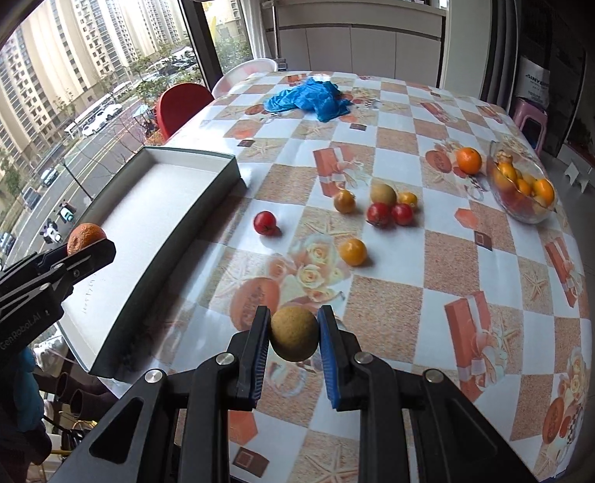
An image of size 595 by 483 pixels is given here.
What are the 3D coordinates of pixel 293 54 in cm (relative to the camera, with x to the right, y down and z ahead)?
(-2.1, -128.1, 125.7)

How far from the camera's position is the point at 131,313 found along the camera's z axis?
0.560 ft

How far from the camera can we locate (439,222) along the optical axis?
0.725 feet

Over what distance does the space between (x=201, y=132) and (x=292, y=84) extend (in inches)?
10.40

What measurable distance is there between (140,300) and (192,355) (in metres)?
0.070

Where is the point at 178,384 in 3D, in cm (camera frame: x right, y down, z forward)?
(-4.0, 4.8, 6.2)

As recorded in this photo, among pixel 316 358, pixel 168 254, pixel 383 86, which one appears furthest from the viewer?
pixel 383 86

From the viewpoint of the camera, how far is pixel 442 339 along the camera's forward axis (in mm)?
156

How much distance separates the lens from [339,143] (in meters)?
0.314

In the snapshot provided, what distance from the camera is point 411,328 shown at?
166 millimetres

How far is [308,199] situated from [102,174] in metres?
3.286

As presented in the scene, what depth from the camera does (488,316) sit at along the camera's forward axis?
0.518 ft

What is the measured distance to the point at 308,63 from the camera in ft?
4.266

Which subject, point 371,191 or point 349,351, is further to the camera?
point 371,191

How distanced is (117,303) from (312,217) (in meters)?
0.236

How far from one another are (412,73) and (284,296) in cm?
165.0

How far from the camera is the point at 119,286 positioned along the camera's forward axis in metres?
0.214

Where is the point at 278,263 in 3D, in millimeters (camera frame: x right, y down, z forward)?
(-18, 20, 215)

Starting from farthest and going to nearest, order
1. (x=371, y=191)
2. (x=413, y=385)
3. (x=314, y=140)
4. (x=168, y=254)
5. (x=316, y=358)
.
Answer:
1. (x=314, y=140)
2. (x=371, y=191)
3. (x=168, y=254)
4. (x=316, y=358)
5. (x=413, y=385)

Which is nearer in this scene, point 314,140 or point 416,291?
point 416,291

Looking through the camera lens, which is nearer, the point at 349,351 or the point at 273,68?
the point at 349,351

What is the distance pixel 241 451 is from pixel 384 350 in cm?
13.6

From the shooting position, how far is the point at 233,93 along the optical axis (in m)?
0.486
